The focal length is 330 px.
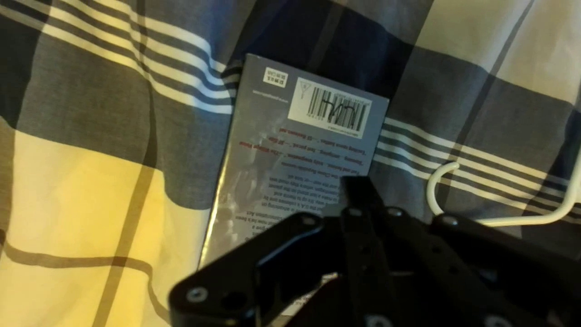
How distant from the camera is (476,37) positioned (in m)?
0.255

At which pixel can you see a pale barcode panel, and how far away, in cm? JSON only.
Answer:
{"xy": [331, 109], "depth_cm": 23.6}

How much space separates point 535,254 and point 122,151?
0.757ft

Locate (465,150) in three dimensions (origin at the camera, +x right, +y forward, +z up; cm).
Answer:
(14.4, 27.8, 1.2)

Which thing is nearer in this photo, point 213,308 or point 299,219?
point 213,308

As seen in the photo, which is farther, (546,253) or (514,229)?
(514,229)

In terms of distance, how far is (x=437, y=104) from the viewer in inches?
10.42

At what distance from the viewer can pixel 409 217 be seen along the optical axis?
0.414 ft

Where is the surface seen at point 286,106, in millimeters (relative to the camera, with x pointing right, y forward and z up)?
(-4, 229, 40)

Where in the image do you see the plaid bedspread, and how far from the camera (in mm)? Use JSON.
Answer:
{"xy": [86, 163], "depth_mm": 222}

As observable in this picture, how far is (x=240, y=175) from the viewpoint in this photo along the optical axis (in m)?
0.232

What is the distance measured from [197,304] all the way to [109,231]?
0.185m

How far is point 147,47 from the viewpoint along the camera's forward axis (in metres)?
0.212

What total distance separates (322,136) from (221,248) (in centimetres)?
10.6

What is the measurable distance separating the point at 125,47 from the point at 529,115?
12.39 inches

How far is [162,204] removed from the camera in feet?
0.774

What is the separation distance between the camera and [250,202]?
0.236 m

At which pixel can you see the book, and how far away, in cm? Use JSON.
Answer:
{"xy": [290, 168], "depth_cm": 23.8}

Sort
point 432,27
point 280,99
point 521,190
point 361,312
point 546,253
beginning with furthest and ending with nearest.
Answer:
1. point 521,190
2. point 432,27
3. point 280,99
4. point 546,253
5. point 361,312

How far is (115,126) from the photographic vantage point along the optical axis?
0.733ft
